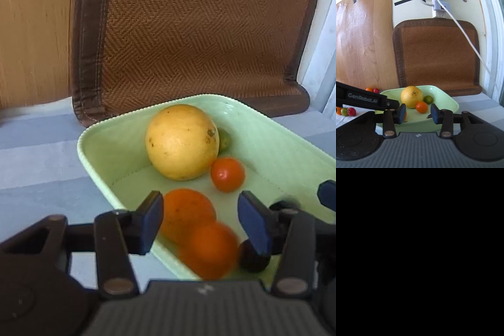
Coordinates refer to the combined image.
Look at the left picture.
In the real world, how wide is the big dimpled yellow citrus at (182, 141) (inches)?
roughly 2.4 in
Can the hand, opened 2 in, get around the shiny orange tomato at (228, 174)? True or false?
True.
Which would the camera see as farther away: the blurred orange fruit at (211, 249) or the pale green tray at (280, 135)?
Probably the pale green tray.
